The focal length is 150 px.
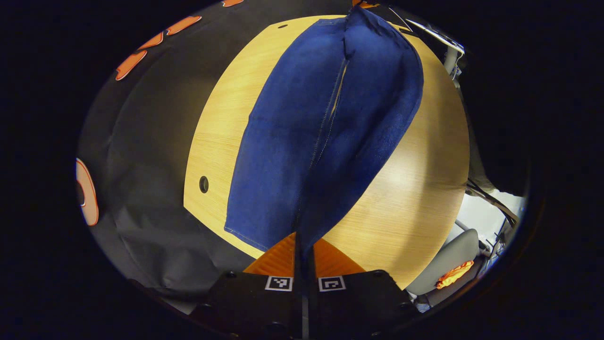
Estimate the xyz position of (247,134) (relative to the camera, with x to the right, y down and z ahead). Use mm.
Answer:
(-91, -73, 240)

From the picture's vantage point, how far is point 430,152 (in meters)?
0.147

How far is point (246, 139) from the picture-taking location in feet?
0.790

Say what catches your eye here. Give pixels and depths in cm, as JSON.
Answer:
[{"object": "light wooden table", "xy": [424, 188], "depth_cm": 15.0}]

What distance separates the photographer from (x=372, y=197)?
0.179 metres

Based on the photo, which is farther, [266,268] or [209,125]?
[209,125]

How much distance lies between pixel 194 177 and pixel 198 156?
0.063m

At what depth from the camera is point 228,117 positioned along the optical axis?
0.935ft

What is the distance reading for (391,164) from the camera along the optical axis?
0.171 m

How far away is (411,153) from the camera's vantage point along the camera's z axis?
160 mm

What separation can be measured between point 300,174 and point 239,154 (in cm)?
12.6

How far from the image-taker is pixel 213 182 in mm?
298

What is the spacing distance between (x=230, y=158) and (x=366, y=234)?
278mm

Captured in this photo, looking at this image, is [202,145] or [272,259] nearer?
[272,259]

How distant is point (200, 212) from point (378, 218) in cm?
39.4

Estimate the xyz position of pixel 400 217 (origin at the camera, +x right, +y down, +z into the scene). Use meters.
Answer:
(0.133, 0.068, 0.162)

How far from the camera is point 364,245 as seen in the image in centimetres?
17.9

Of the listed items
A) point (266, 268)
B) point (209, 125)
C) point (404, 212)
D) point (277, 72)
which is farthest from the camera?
point (209, 125)
